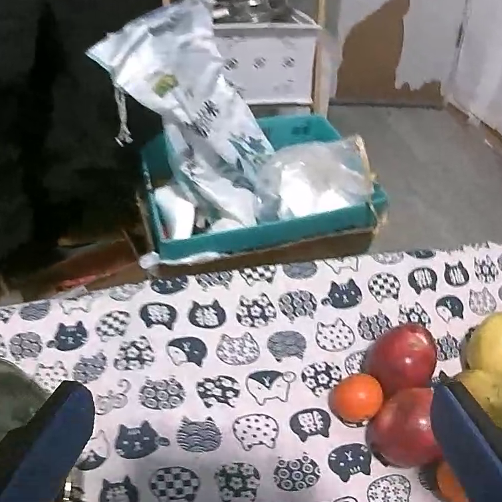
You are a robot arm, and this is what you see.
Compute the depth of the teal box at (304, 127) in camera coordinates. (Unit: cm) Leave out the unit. 76.6
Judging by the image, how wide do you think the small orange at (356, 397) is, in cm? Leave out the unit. 4.8
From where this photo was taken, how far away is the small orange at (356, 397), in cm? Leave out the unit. 34.3
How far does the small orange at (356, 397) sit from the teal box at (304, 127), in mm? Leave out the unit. 574
